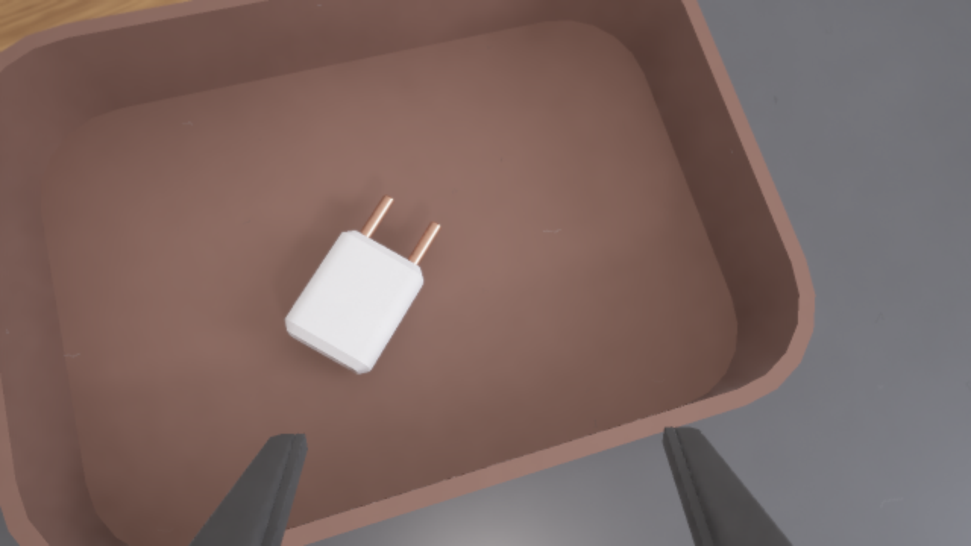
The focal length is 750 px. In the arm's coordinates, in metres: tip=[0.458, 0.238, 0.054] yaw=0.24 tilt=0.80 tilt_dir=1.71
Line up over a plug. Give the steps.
Plug: at (358, 294)
Where the gripper would land if lowered vertically: (450, 458)
Gap right in the picture ≈ -0.031 m
Gap up in the picture ≈ 0.052 m
Picture right, in the arm's axes = (cos(yaw), sin(yaw)) = (cos(0.24), sin(0.24)) = (0.971, 0.238)
Picture up, in the arm's axes = (-sin(yaw), cos(yaw)) = (-0.238, 0.971)
Move = gap right · picture right + gap up · picture up = -0.031 · (0.971, 0.238) + 0.052 · (-0.238, 0.971) = (-0.042, 0.043) m
Target = tip + move = (0.458, 0.238) + (-0.042, 0.043) = (0.416, 0.281) m
Distance to move = √((-0.042)² + 0.043²) = 0.060 m
Lined up to begin with (within 0.02 m)? 0.060 ≥ 0.02, so no
